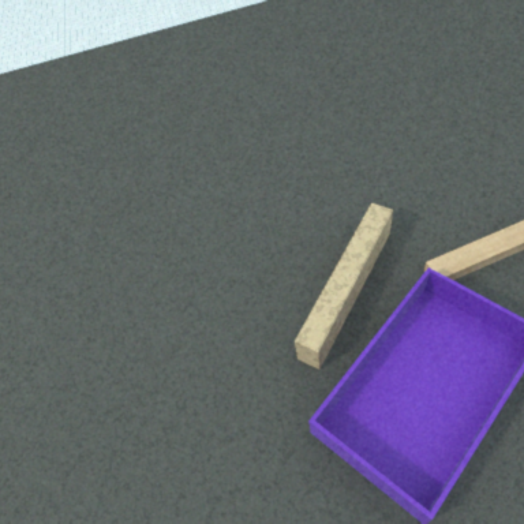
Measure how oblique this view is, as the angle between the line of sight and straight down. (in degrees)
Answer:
34
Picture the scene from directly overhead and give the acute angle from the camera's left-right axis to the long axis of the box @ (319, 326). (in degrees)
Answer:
61
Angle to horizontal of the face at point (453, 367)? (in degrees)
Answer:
0
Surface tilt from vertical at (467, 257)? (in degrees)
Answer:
89
